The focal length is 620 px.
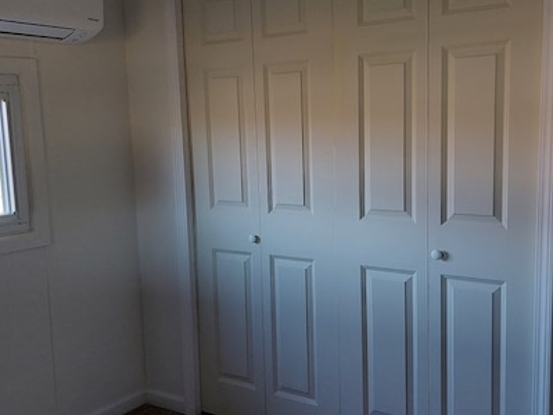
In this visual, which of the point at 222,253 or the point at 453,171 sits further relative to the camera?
the point at 222,253

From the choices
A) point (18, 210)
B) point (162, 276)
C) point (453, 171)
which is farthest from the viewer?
point (162, 276)

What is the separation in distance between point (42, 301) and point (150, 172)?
0.74 metres

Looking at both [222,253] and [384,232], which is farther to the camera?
[222,253]

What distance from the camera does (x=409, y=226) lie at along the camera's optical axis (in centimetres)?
222

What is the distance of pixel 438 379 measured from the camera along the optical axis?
2.25m

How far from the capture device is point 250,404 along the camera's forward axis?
2.77 meters

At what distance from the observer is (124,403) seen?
9.74ft

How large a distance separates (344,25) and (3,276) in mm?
1626

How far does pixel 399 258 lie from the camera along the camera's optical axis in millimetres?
2262

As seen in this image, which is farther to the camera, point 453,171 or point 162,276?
point 162,276

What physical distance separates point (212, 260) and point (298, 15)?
44.0 inches

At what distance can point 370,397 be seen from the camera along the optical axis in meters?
2.43

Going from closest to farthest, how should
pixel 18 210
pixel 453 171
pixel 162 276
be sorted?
pixel 453 171 → pixel 18 210 → pixel 162 276

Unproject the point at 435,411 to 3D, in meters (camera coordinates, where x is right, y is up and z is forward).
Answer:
(0.58, -0.75, 2.27)

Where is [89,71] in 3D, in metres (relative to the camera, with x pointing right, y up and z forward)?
(-0.81, 0.59, 2.70)

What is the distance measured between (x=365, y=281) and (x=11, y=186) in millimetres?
1436

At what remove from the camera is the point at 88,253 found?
2.76 meters

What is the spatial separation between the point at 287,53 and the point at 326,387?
1353 millimetres

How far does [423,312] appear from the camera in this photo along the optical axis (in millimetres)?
2243

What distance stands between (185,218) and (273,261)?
471 mm

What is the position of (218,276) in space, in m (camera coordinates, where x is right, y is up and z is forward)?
(-0.26, -0.31, 2.78)

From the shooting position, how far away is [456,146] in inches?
82.3
